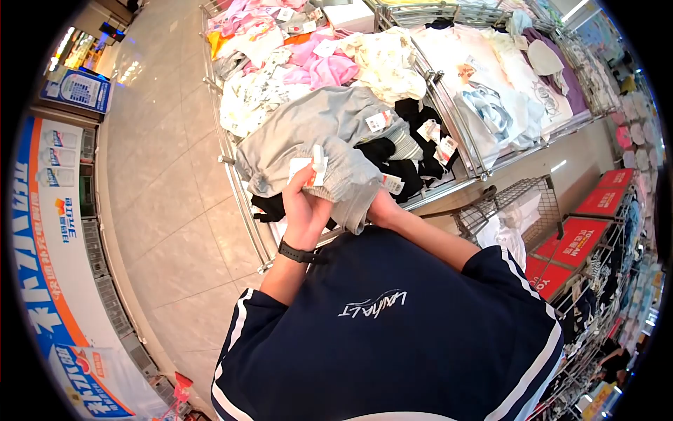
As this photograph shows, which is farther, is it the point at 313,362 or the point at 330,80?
the point at 330,80

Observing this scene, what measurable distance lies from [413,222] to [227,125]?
27.41 inches

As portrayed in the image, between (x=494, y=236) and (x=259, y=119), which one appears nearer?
(x=259, y=119)

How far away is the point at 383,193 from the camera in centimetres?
40.3

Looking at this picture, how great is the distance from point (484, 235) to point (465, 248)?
51.8 cm

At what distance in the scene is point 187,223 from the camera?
1.53 meters

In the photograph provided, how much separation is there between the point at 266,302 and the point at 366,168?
28.8cm

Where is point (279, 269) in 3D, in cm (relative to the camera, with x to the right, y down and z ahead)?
(-11.4, 9.7, 36.2)

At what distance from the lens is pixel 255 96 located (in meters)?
0.59

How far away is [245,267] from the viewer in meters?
1.60

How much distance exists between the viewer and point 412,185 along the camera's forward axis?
628mm

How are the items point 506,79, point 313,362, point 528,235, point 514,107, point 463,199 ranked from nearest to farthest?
point 313,362 → point 514,107 → point 506,79 → point 528,235 → point 463,199

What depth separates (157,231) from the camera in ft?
4.89

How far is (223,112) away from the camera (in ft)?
2.03

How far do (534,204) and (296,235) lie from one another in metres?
1.12

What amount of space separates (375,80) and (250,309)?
703 mm

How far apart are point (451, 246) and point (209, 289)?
77.67 inches

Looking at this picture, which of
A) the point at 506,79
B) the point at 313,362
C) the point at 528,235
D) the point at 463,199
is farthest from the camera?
the point at 463,199

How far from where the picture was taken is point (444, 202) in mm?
1456

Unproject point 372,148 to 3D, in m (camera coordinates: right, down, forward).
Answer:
(0.078, -0.188, 0.590)

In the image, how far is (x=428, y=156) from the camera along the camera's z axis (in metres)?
0.61

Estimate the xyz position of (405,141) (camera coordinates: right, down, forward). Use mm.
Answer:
(187, -226, 619)

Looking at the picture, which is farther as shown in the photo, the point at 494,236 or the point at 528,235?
the point at 528,235
